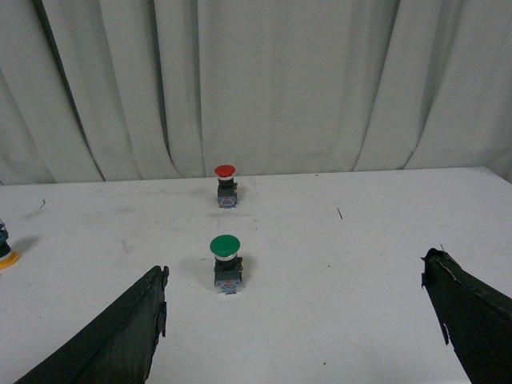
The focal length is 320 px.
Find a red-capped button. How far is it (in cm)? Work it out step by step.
Position in the image: (225, 171)
Opposite edges: (214, 171), (234, 171)
Span in the image = 234 − 214 = 20 px
True span ≈ 3.6 cm
Depth = focal length × true span / span in the image = 320 × 3.6 / 20 = 57.6 cm
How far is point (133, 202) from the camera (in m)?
0.633
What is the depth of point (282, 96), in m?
0.601
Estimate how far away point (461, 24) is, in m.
0.542
